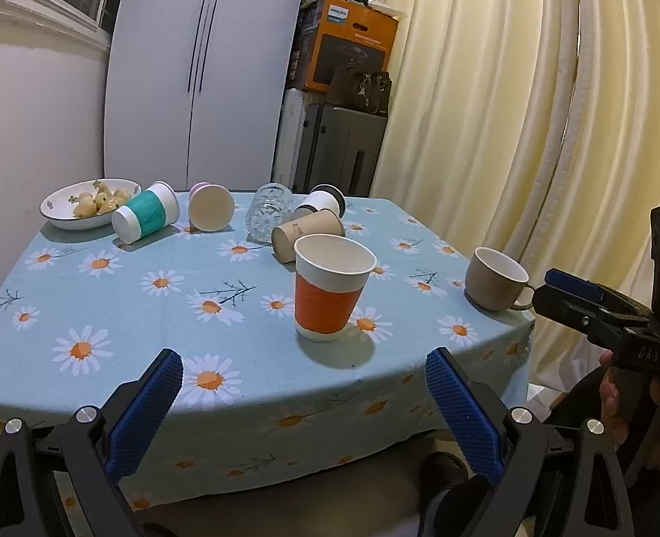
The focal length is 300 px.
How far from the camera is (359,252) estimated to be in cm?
30.5

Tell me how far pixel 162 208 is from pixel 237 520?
22.69 inches

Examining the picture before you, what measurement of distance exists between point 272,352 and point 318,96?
4.773 ft

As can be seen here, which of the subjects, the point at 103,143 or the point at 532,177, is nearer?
the point at 532,177

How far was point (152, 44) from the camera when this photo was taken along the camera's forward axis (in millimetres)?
1044

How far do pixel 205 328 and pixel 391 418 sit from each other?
0.263 metres

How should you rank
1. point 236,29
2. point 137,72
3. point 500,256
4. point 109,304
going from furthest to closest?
point 236,29, point 137,72, point 500,256, point 109,304

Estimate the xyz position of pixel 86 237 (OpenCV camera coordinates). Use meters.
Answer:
(-0.375, -0.048, 0.360)

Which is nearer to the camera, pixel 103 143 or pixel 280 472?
pixel 280 472

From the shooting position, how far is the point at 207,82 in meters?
1.302

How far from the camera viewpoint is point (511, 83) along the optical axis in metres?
0.804

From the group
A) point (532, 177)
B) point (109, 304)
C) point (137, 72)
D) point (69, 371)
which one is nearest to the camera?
point (69, 371)

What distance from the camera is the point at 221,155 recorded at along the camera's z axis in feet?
5.141

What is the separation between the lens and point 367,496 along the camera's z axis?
0.513 metres

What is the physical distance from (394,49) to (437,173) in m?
0.734

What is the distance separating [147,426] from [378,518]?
2.075ft

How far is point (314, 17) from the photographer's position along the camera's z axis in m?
1.152

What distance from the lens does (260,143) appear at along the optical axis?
1.624m

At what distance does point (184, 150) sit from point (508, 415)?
5.795 ft

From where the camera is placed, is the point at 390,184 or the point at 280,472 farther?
the point at 390,184

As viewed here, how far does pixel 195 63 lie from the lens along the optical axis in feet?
3.982

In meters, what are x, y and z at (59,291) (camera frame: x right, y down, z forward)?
(-0.320, 0.028, 0.255)

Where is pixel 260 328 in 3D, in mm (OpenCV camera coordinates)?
(-71, 62, 305)
